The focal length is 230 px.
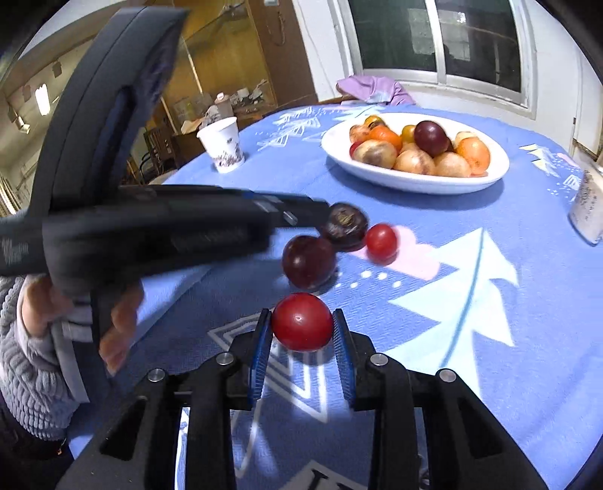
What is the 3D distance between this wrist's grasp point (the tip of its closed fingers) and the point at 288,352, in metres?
0.031

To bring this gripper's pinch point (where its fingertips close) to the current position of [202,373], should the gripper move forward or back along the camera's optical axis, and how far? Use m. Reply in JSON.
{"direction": "back", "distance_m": 0.062}

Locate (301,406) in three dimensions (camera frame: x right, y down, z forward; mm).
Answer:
(-1, 88, 117)

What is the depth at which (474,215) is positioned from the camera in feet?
0.609

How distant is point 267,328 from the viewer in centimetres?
10.8

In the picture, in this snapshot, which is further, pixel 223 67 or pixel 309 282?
pixel 223 67

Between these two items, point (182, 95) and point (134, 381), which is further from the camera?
point (182, 95)

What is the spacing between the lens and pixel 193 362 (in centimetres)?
14.9

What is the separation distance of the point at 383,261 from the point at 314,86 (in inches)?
60.26

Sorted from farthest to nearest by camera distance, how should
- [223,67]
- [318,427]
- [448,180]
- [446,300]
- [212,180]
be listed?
[223,67] > [212,180] > [448,180] > [446,300] > [318,427]

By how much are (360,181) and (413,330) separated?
18.7 cm

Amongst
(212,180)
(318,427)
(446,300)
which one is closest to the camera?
(318,427)

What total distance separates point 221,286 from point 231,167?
0.259 m

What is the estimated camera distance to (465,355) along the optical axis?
0.110 m

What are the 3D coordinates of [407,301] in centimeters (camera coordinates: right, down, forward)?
(7.3, 3.1, 14.9)

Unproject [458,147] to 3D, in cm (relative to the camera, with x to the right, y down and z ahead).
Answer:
(18.4, -13.0, 20.7)

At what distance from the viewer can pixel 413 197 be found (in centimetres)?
22.1

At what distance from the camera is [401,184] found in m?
0.200

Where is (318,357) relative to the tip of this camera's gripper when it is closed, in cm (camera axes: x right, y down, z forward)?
(0.9, 2.7, 0.7)

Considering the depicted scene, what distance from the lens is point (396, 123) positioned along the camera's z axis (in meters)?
0.330

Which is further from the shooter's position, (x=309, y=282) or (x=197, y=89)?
(x=197, y=89)

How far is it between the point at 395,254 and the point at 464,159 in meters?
0.147

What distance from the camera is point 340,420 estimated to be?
107 millimetres

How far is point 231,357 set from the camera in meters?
0.077

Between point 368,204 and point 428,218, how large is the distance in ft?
0.207

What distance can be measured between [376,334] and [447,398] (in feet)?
0.287

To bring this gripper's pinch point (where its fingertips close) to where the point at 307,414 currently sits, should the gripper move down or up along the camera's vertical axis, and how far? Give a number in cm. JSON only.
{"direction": "down", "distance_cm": 5.5}
